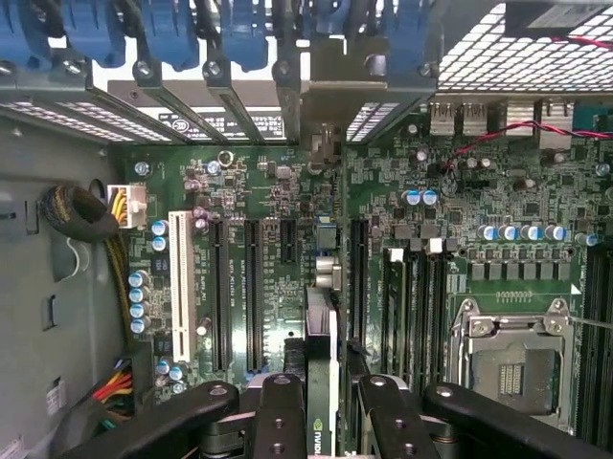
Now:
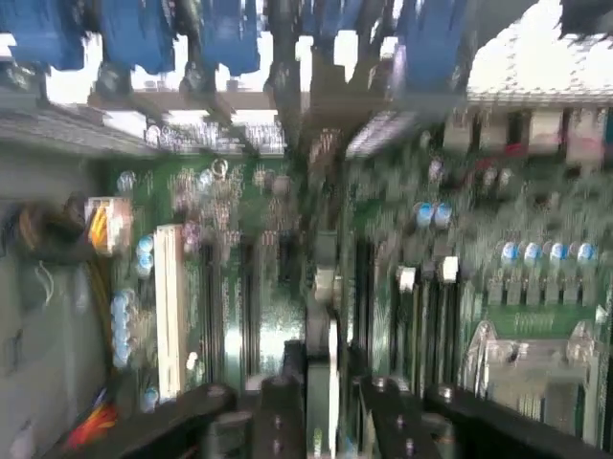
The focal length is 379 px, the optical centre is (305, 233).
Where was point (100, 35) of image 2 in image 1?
[135, 39]
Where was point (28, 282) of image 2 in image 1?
[58, 257]
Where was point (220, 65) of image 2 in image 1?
[233, 63]
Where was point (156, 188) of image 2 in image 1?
[167, 178]
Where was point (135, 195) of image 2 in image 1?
[148, 184]
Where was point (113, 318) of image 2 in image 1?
[130, 291]
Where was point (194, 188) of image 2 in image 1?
[203, 177]
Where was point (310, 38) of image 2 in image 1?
[307, 41]
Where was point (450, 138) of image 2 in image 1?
[436, 128]
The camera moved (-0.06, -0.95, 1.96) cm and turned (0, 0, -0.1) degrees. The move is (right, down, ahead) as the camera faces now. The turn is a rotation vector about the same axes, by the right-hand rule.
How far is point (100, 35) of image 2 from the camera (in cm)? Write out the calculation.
Match in image 1: (135, 39)
Lens distortion: small
Without the rotation = (135, 39) rotated by (0, 0, 0.1) degrees = (135, 39)
Disparity in x = 135 - 100 = 35 px
Pixels from centre = 135 - 305 = -170 px
Depth = (focal length · move right - pixels from centre · move ahead) / disparity = (379 · (-0.06) - (-170) · 1.96) / 35 = (-22.74 - (-333.2)) / 35 = 310.46 / 35 = 8.9 cm
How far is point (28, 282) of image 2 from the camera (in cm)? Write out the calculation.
Match in image 1: (58, 257)
Lens distortion: small
Without the rotation = (58, 257) rotated by (0, 0, 0.1) degrees = (58, 257)
Disparity in x = 58 - 28 = 30 px
Pixels from centre = 58 - 305 = -247 px
Depth = (focal length · move right - pixels from centre · move ahead) / disparity = (379 · (-0.06) - (-247) · 1.96) / 30 = (-22.74 - (-484.12)) / 30 = 461.38 / 30 = 15.4 cm
